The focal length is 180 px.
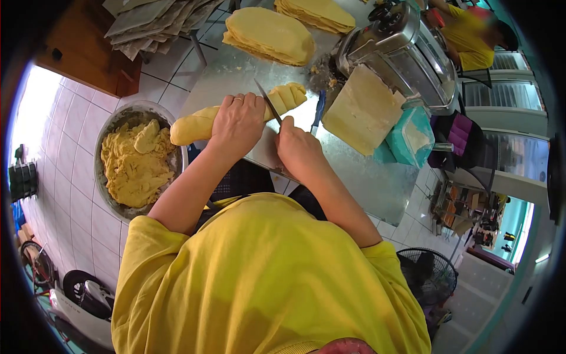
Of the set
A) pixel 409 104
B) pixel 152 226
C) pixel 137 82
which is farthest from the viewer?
pixel 137 82

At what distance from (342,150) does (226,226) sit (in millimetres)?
316

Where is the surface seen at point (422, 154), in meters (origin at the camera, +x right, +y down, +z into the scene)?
(0.400, -0.071, 0.419)

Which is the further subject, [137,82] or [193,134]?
[137,82]

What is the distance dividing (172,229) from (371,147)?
46.1 cm

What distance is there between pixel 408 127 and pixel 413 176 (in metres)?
0.167

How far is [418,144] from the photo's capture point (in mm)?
449

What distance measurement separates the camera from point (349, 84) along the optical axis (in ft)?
1.093

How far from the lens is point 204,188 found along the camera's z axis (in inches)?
10.45

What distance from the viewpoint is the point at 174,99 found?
0.803 meters

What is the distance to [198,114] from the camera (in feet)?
0.882

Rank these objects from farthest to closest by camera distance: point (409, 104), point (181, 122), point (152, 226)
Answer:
point (409, 104)
point (181, 122)
point (152, 226)

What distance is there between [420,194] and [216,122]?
1957 mm

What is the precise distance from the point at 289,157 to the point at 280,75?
0.631ft

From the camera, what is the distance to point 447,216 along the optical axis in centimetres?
150.0

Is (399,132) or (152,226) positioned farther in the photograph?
(399,132)

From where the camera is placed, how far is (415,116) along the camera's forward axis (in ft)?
1.379

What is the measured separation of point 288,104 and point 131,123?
22.79 inches

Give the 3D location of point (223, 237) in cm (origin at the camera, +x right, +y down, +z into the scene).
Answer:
(-6.7, 6.3, 18.2)

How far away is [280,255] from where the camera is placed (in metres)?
0.178

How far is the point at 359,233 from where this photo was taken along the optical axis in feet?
0.924

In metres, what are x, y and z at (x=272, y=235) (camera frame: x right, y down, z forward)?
(-0.015, 0.064, 0.199)

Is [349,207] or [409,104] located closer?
[349,207]
